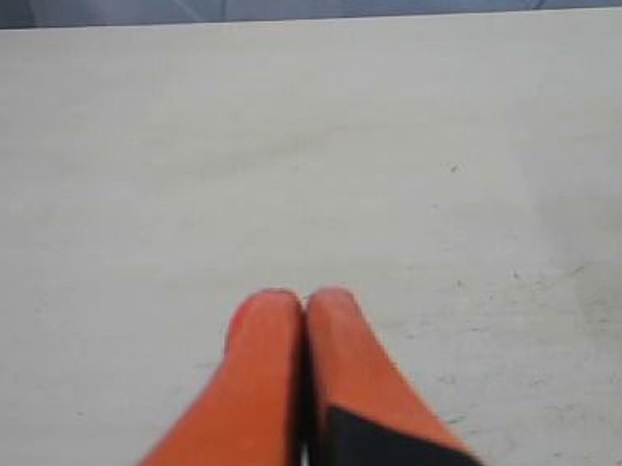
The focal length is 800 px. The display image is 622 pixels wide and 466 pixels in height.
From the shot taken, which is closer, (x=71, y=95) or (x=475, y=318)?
(x=475, y=318)

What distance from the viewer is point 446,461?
0.077 m

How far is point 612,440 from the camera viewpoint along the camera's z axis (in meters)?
0.332

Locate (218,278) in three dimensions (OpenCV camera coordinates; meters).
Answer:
(-0.047, 0.023, 0.417)

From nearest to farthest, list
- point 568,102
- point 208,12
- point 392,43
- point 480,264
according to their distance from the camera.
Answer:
point 480,264, point 568,102, point 392,43, point 208,12

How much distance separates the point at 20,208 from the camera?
0.474 metres

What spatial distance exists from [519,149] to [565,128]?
0.137 ft

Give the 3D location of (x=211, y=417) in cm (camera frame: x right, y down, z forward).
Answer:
(-1.0, 1.8, 8.4)

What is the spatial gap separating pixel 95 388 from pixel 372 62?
0.342 metres

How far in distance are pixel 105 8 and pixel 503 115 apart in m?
0.427

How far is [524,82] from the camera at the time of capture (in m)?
0.567

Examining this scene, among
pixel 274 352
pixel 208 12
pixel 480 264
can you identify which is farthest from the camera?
pixel 208 12

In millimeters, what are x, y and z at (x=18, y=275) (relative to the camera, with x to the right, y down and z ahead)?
(-153, 22, 426)

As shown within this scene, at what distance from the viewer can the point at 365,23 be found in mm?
664

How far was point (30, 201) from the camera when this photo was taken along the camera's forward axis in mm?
478

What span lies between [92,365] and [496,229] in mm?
218

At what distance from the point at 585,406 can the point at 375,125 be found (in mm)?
242

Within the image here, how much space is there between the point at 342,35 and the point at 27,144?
10.47 inches

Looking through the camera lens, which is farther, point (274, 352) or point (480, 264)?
point (480, 264)

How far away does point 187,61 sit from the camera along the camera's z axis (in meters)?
0.623

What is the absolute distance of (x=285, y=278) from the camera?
0.414 metres

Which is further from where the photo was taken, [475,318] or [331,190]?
[331,190]

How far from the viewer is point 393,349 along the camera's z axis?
0.374 meters
